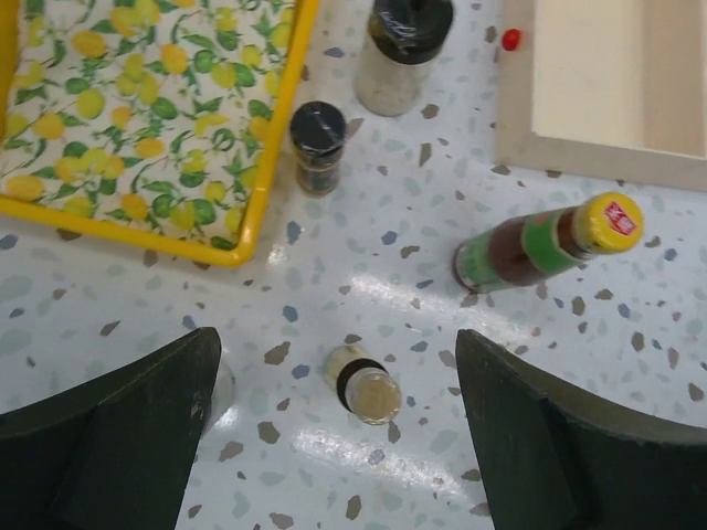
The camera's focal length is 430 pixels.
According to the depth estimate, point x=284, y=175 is 39.9 cm from the camera.
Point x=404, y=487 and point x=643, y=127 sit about 43.5 cm from each other.
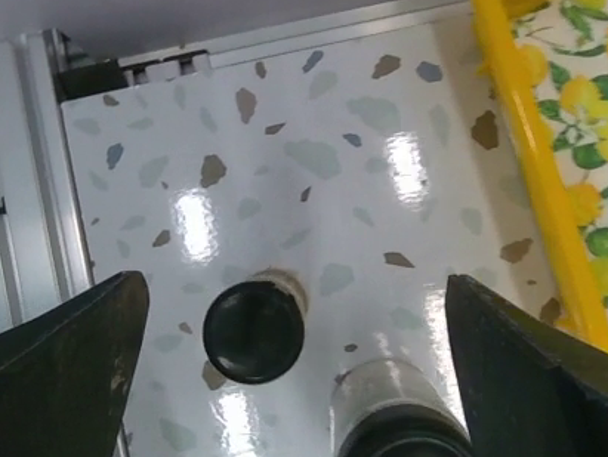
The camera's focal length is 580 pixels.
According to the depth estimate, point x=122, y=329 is 13.7 cm from the camera.
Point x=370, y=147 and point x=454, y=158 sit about 5.0 cm from each other.
